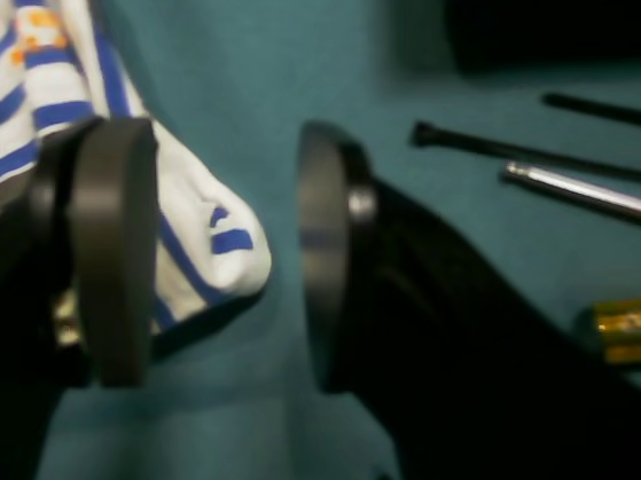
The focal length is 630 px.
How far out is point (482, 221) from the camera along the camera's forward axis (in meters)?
0.179

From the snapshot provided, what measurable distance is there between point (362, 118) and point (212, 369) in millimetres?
91

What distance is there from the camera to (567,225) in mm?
174

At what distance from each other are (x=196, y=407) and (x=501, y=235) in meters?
0.106

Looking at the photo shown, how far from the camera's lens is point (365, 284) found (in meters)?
0.087

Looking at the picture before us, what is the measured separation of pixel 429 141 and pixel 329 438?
9.2cm

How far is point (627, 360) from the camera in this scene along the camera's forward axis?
0.165 m

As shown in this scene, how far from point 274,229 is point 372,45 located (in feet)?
0.198

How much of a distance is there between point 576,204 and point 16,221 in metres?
0.139

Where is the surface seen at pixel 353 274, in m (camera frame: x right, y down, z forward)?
(0.004, 0.004, 0.086)

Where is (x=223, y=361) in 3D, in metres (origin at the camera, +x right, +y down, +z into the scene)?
(-0.031, 0.038, 0.199)

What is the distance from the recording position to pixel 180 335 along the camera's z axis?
0.201m

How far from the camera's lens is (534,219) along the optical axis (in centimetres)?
17.5

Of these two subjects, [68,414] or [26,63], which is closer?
[26,63]

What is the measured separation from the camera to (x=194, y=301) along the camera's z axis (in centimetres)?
16.9

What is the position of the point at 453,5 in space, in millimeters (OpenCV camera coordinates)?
(35, -63, 172)

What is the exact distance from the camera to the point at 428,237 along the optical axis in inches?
3.42

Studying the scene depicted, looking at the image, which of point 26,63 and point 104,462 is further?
point 104,462

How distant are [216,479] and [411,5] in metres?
0.155

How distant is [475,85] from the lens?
174 millimetres
